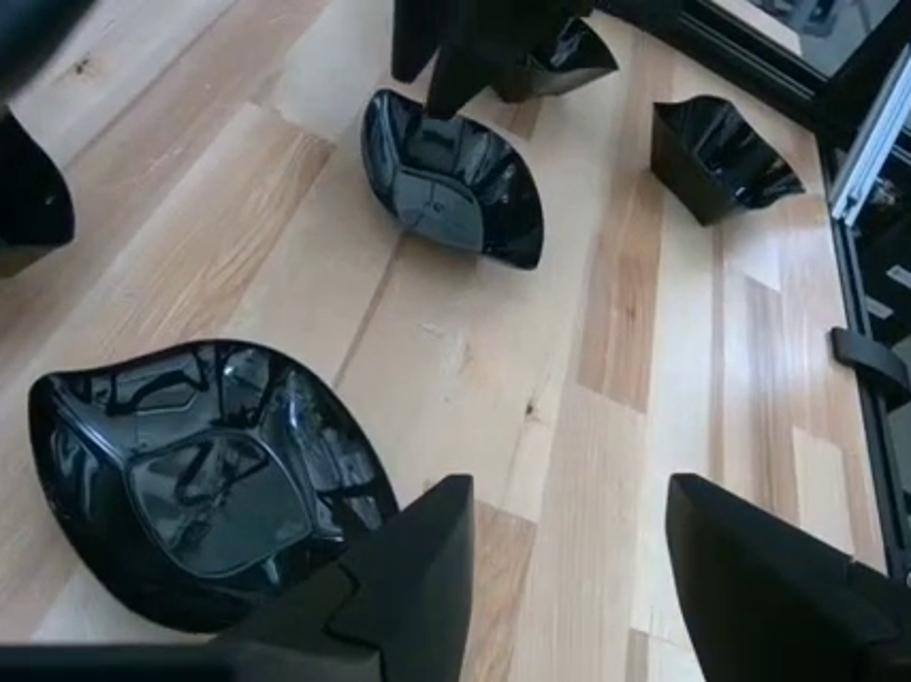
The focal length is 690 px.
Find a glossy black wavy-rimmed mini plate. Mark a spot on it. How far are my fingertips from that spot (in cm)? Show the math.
Where the fingertips would meet: pixel (576, 511), depth ≈ 11.0 cm
Glossy black wavy-rimmed mini plate: pixel (212, 476), depth ≈ 19.5 cm
Ahead = object depth - fingertip depth = 19.5 - 11.0 = 8.5 cm
Right of the fingertips ≈ -9.5 cm
Down from the fingertips ≈ 0.5 cm
Distance = √(ahead² + right² + down²) = √(8.5² + (-9.5)² + 0.5²) = 12.8 cm
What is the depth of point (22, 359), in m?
0.214
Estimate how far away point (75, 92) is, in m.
0.276
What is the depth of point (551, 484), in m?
0.276
